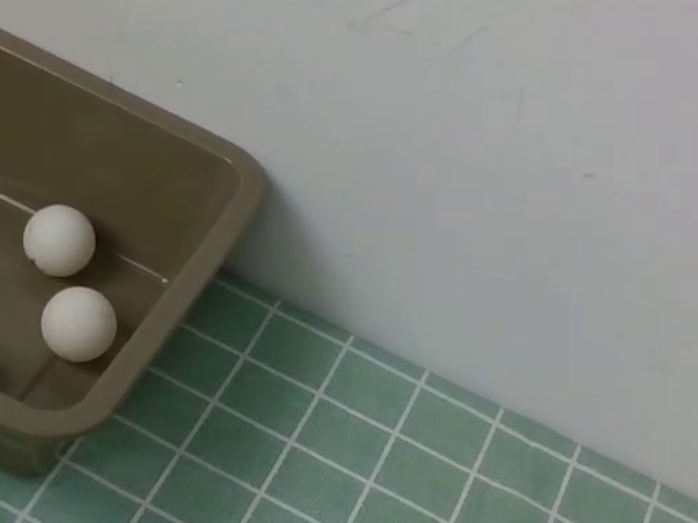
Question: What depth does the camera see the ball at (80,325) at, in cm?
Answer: ~63.6 cm

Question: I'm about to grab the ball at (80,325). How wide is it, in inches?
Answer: ~1.5 in

